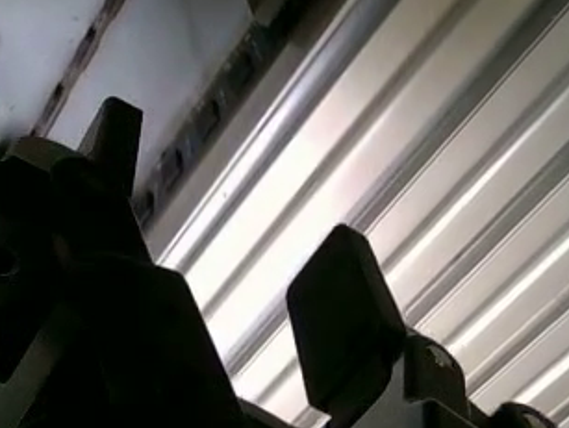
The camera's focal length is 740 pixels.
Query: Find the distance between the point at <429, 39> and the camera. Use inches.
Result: 8.1
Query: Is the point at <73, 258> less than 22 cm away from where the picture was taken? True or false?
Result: true
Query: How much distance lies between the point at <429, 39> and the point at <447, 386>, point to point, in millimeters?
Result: 117
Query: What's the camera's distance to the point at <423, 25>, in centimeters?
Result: 20.4
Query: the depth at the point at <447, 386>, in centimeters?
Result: 11.7
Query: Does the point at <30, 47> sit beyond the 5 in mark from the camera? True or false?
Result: true
